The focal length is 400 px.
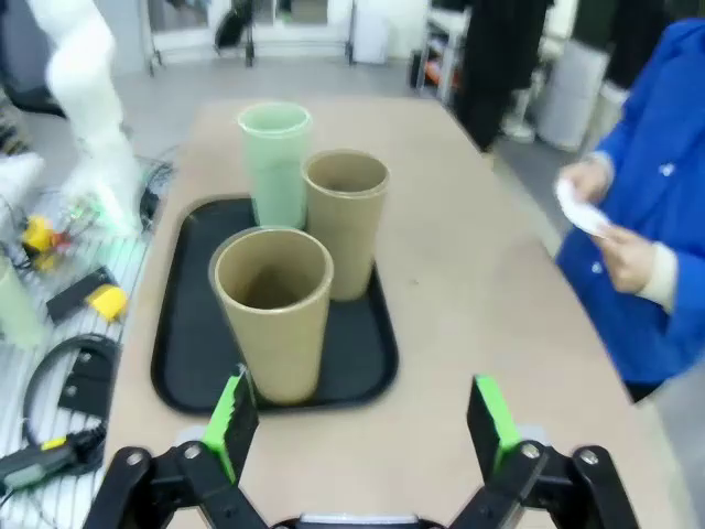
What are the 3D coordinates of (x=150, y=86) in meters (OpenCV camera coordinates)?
(-1.893, -1.715, 3.030)

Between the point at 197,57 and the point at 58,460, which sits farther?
the point at 197,57

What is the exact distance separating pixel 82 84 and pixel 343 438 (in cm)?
66.5

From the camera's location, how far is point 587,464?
0.264ft

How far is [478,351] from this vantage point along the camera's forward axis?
1.444 ft

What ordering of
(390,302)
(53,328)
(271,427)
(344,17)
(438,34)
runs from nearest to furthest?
(271,427)
(390,302)
(53,328)
(438,34)
(344,17)

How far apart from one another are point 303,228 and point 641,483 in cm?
54.6

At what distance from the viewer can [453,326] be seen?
461mm

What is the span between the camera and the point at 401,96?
308.6cm

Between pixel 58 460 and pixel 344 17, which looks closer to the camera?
pixel 58 460

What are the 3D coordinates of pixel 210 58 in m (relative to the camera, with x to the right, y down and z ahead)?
(-1.502, -2.204, 3.493)

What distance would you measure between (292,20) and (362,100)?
3.238 m

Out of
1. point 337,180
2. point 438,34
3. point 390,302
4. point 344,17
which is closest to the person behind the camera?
point 337,180

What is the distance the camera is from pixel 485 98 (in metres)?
2.124

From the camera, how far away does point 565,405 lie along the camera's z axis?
1.291ft

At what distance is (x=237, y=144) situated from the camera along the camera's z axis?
0.712m

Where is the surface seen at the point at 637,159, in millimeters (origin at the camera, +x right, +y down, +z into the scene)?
(438, -181, 502)

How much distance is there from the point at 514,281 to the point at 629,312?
213mm

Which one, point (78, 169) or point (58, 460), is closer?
point (58, 460)

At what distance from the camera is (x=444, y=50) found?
8.981 ft

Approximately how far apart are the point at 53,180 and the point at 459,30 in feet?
9.814

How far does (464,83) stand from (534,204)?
2.730 ft

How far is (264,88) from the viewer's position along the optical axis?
2990 millimetres
